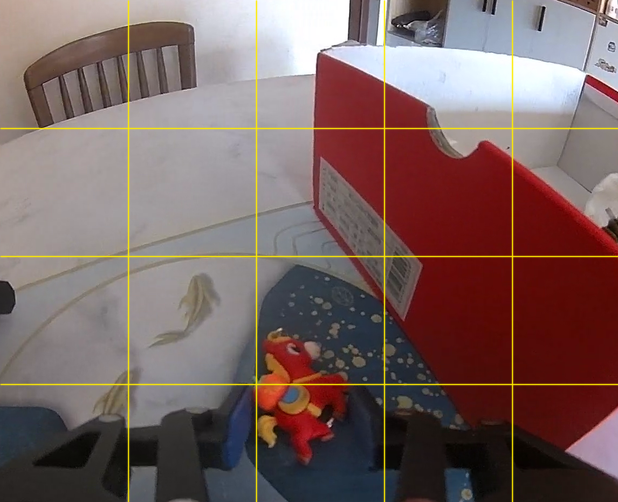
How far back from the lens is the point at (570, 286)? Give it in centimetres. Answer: 9.8
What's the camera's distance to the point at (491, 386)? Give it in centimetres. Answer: 13.9
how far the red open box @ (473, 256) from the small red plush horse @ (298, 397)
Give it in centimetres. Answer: 8.2
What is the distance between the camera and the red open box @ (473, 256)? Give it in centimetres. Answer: 13.7
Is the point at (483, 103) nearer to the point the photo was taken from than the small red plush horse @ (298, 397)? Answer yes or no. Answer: no
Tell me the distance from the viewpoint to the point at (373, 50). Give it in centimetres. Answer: 21.4
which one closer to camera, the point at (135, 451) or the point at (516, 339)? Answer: point at (135, 451)
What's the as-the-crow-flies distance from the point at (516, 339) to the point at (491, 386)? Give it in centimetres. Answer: 2.8
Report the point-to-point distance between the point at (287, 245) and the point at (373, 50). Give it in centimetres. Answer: 13.1
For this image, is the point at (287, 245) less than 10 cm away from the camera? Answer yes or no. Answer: no
